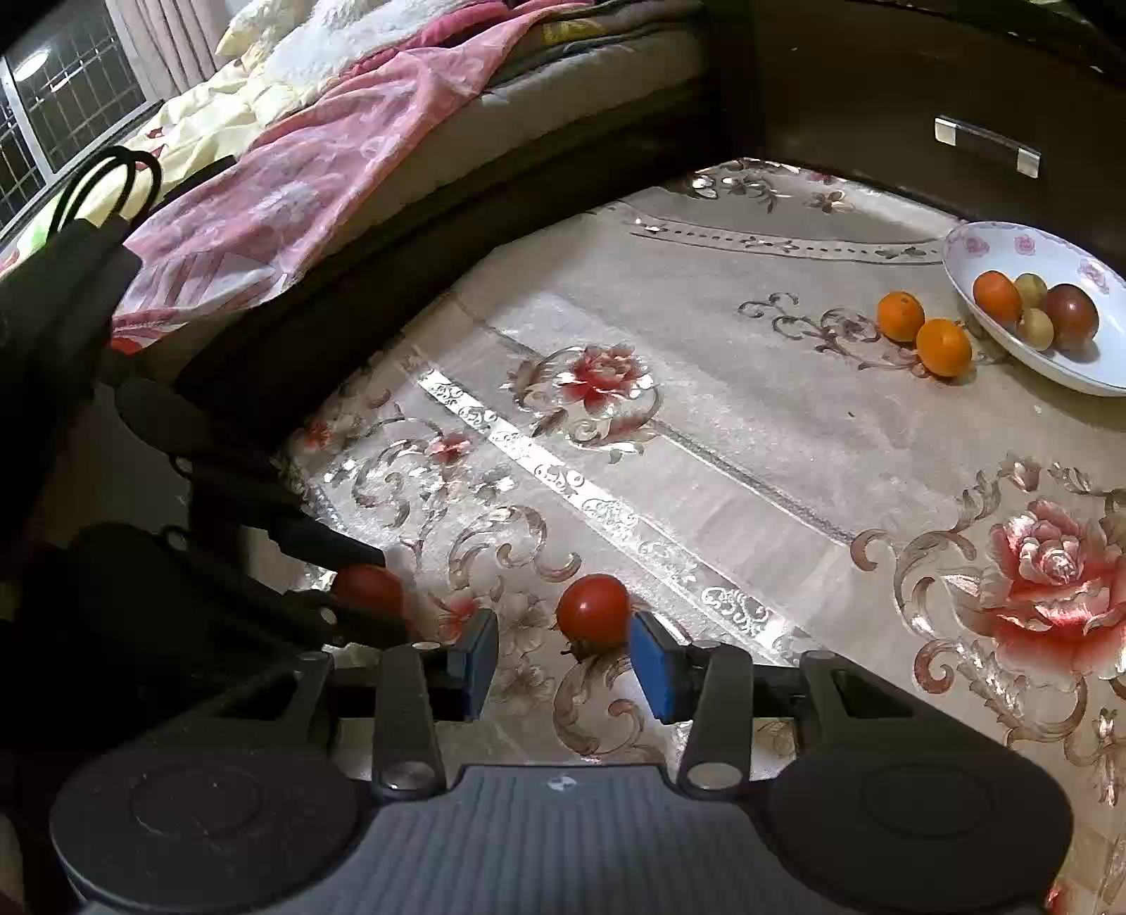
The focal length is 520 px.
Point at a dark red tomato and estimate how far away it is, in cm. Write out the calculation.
Position in the image: (592, 614)
Edge pixels: (593, 574), (593, 648)
Span in pixels = 648 - 574 = 74 px
Actual span ≈ 2.8 cm
Distance = focal length · actual span / span in pixels = 520 · 2.8 / 74 = 19.7 cm
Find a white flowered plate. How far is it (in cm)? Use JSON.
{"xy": [971, 252], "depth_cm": 25.2}
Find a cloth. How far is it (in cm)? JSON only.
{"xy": [662, 392], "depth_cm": 27.5}
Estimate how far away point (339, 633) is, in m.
0.175
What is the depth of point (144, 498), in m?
0.128
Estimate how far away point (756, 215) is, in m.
0.364
